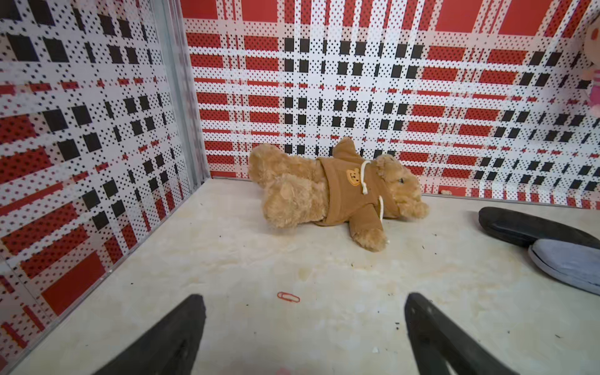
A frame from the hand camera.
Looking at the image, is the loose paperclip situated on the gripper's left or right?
left
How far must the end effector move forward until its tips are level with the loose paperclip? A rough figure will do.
4 in
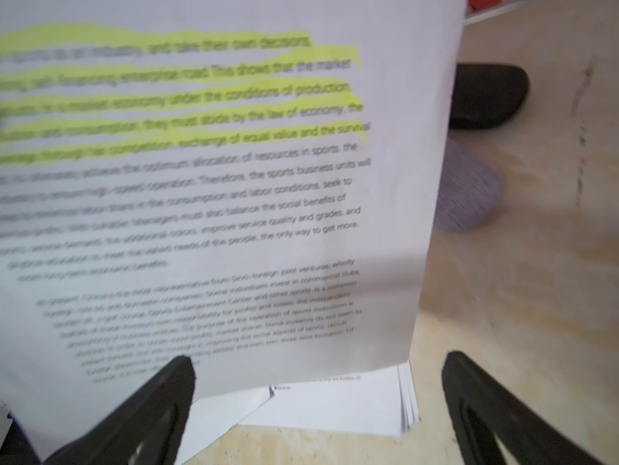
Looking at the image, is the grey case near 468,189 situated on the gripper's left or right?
right
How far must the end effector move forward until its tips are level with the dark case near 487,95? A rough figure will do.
9 in
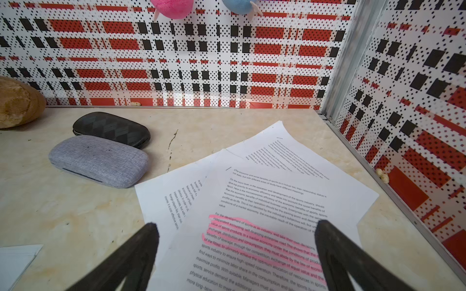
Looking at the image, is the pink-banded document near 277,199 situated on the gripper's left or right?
right
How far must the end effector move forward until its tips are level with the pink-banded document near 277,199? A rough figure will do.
5 in
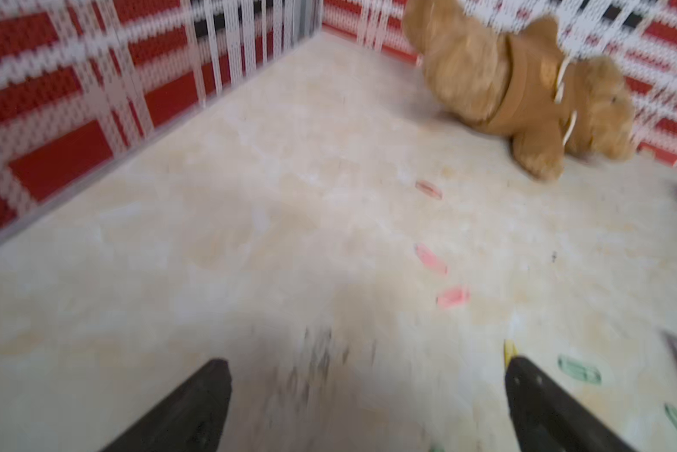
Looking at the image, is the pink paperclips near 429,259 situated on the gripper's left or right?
right
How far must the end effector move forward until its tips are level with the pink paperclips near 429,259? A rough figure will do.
5 in
